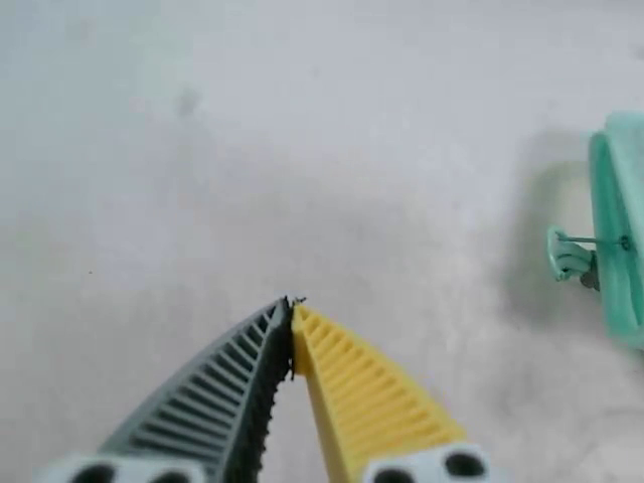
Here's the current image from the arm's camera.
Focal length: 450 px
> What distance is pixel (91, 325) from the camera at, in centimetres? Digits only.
19.6
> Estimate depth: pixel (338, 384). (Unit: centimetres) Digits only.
9.8
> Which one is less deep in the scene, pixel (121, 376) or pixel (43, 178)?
pixel (121, 376)
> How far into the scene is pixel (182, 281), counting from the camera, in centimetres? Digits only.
20.7
